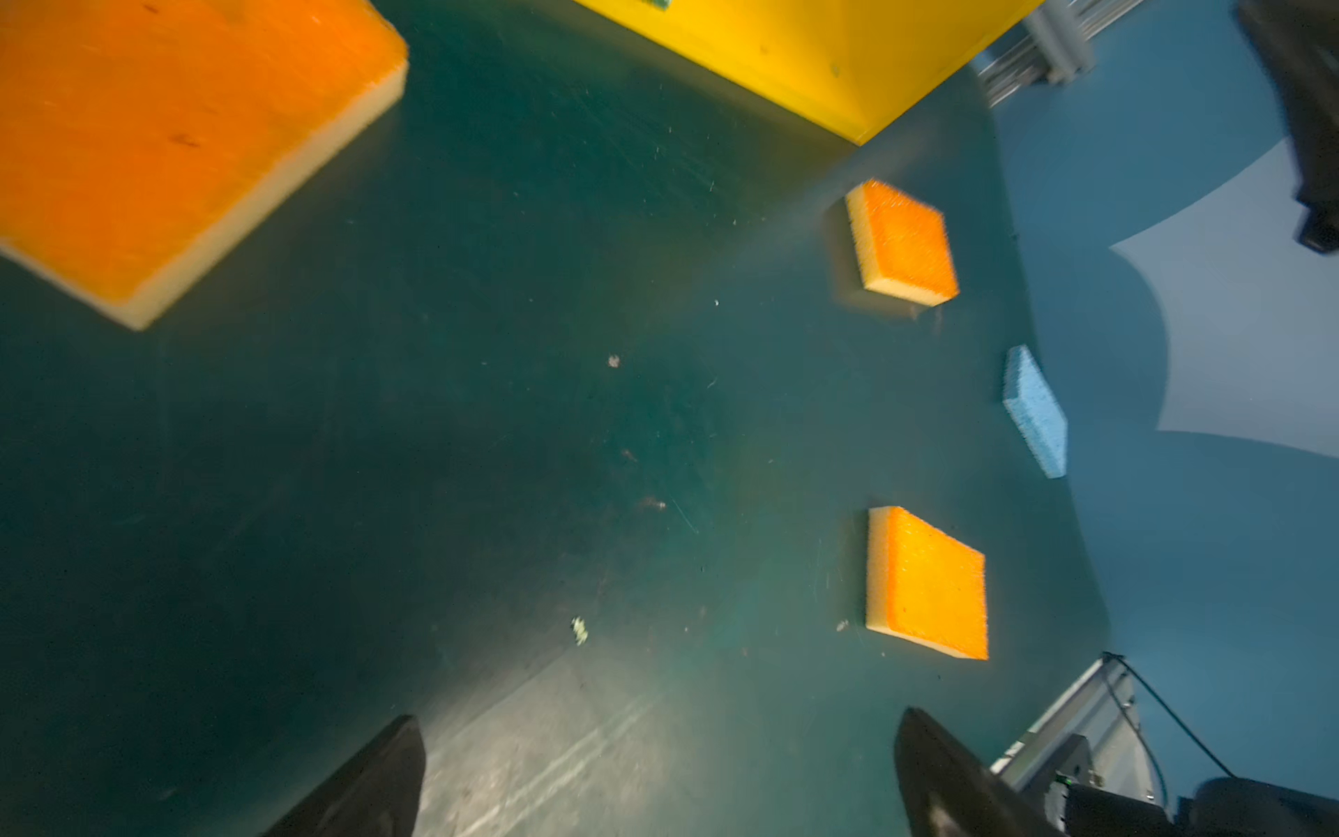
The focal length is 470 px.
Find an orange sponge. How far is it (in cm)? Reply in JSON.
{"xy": [923, 573], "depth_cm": 28.9}
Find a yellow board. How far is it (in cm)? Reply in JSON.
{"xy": [844, 62], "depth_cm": 35.2}
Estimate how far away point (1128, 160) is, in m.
0.540
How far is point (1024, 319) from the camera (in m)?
0.557
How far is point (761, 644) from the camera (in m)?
0.227
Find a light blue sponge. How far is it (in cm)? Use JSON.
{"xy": [1029, 402], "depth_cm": 48.1}
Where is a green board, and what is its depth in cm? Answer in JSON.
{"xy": [332, 489], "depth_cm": 13.9}
